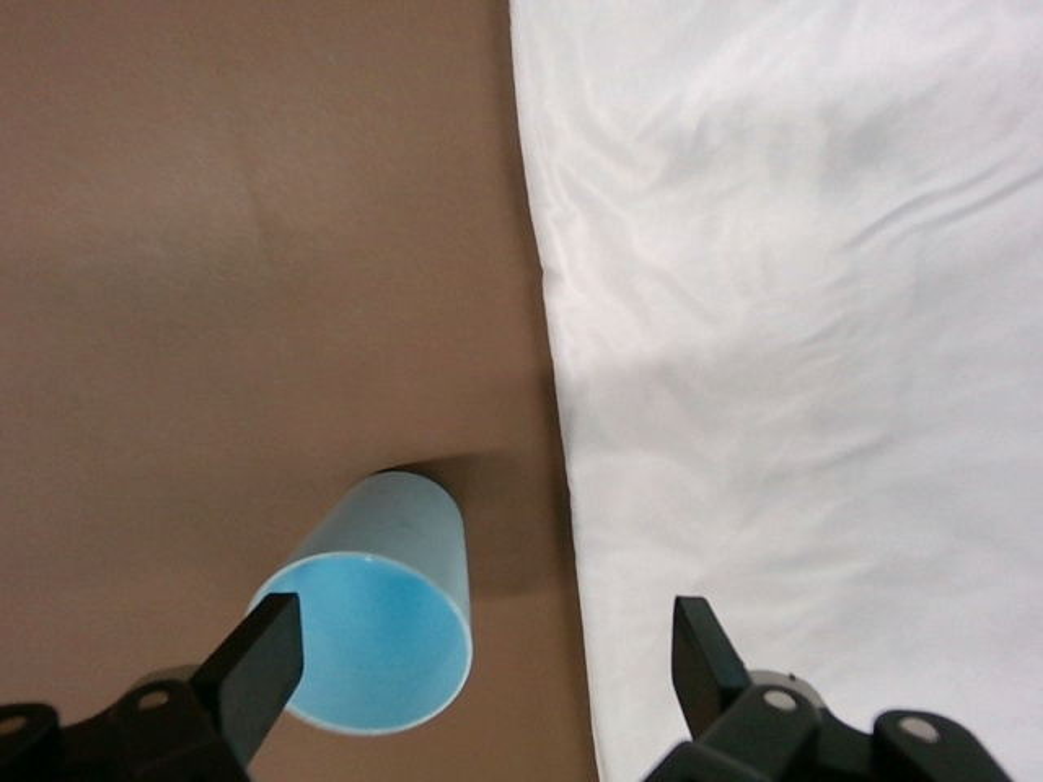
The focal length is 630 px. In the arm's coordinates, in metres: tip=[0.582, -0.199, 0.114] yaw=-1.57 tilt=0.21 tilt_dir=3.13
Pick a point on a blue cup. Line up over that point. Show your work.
Blue cup: at (382, 663)
Going straight down, the gripper lands at: (503, 458)
Gap right in the image ≈ -0.050 m
Gap up in the image ≈ -0.067 m
Image right, in the arm's axes = (cos(yaw), sin(yaw)) = (cos(-1.57), sin(-1.57)) = (0.001, -1.000)
Image up, in the arm's axes = (-sin(yaw), cos(yaw)) = (1.000, 0.001)
Move = gap right * image right + gap up * image up = -0.050 * (0.001, -1.000) + (-0.067) * (1.000, 0.001) = (-0.067, 0.050) m
Target = tip + move = (0.582, -0.199) + (-0.067, 0.050) = (0.515, -0.149) m
Length of the move = sqrt((-0.067)^2 + 0.050^2) = 0.084 m
Already lined up (within 0.02 m)? 0.084 >= 0.02, so no
